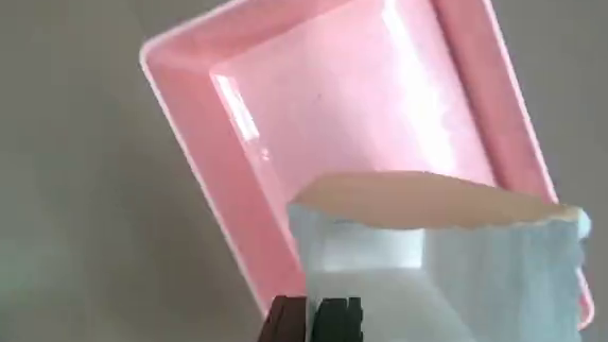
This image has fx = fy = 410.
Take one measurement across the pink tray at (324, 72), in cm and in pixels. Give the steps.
Physical size ≈ 23.8 cm
Edges: (192, 169), (505, 50)
Size in the image = √((505 − 192)² + (169 − 50)²) = 335 px
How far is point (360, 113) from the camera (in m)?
0.388
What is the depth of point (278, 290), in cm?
35.8
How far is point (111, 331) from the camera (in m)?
0.456
